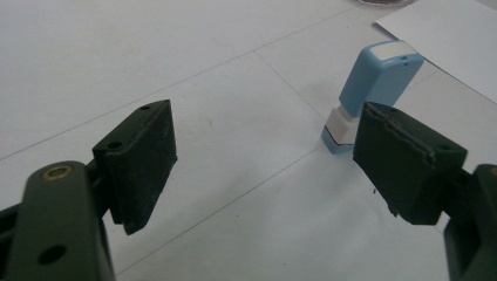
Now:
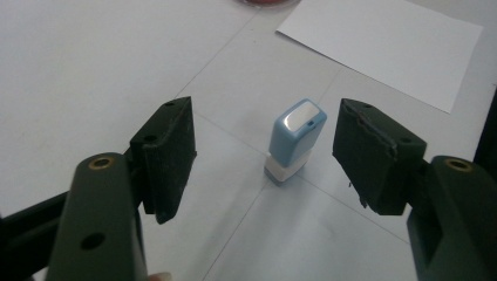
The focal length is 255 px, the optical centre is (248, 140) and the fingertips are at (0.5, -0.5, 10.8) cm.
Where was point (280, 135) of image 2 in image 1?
[364, 62]
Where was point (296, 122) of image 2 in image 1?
[387, 53]
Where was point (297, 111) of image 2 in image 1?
[387, 46]
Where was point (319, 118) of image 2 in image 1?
[415, 58]
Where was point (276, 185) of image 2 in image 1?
[330, 152]
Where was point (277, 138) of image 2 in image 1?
[356, 71]
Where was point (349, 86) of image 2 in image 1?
[442, 89]
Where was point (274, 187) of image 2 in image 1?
[328, 154]
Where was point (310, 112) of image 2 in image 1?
[403, 50]
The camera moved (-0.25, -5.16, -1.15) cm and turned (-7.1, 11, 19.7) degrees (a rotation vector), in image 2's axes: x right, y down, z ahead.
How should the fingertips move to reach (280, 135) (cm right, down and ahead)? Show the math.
Match in image 1: (364, 62)
Lens distortion: small
Without the rotation = (364, 62) rotated by (7.1, -11, -19.7) degrees = (277, 5)
Shift in y = 5 − 135 = -130 px
Pixels from centre = 5 − 140 = -135 px
Depth = (focal length × move down − pixels from centre × move ahead) / shift = (255 × (-5.16) − (-135) × (-1.15)) / (-130) = (-1315.8 − 155.25) / (-130) = -1471.05 / (-130) = 11.3 cm
Right of the camera = (x − centre x) × depth / focal length = (280 − 248) × 11.3 / 255 = 1.4 cm
Down from the camera = (y − centre y) × depth / focal length = (135 − 140) × 11.3 / 255 = -0.2 cm
Offset = (right, down, depth) − fingertips = (1.4, -0.2, 11.3) − (0.5, -0.5, 10.8) = (0.9, 0.3, 0.5) cm
Is that point where the fingertips would close? maybe
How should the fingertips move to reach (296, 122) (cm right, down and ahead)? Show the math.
Match in image 1: (387, 53)
Lens distortion: small
Without the rotation = (387, 53) rotated by (7.1, -11, -19.7) degrees = (295, -10)
Shift in y = -10 − 122 = -132 px
Pixels from centre = -10 − 140 = -150 px
Depth = (focal length × move down − pixels from centre × move ahead) / shift = (255 × (-5.16) − (-150) × (-1.15)) / (-132) = (-1315.8 − 172.5) / (-132) = -1488.3 / (-132) = 11.3 cm
Right of the camera = (x − centre x) × depth / focal length = (296 − 248) × 11.3 / 255 = 2.1 cm
Down from the camera = (y − centre y) × depth / focal length = (122 − 140) × 11.3 / 255 = -0.8 cm
Offset = (right, down, depth) − fingertips = (2.1, -0.8, 11.3) − (0.5, -0.5, 10.8) = (1.6, -0.3, 0.5) cm
Is that point where the fingertips would close? maybe
